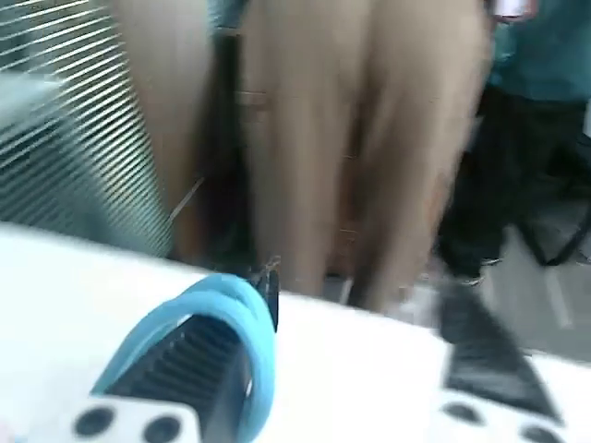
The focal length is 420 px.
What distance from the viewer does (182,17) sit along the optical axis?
4.141 feet

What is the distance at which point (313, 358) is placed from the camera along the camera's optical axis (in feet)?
1.376

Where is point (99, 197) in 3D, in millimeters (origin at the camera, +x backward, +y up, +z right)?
(-1106, 66, -542)

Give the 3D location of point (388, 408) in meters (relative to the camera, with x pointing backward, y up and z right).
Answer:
(-0.387, -0.173, 0.078)

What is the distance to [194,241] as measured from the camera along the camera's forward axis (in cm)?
166.5

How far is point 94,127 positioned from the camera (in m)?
1.033

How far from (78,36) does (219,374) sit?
1.062 m

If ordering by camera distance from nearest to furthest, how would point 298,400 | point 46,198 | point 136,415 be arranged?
point 136,415, point 298,400, point 46,198

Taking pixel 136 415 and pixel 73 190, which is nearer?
pixel 136 415

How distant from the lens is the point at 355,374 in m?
0.410

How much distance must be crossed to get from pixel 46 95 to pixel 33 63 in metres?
0.071

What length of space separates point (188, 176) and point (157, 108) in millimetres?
316

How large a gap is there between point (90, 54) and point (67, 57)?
0.065 meters

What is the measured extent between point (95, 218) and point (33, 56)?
42.8 centimetres

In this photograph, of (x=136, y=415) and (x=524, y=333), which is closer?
(x=136, y=415)

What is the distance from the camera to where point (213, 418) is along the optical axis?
81 millimetres

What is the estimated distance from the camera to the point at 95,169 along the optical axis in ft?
3.510

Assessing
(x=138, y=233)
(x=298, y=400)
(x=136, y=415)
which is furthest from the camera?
(x=138, y=233)

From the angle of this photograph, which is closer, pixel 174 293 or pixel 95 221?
pixel 174 293

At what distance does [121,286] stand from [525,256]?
1.709 metres

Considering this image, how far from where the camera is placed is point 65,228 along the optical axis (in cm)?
102.3

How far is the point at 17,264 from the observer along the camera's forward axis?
49.0 cm

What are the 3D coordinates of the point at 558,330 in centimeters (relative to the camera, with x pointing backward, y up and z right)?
(-147.2, -38.4, 89.5)
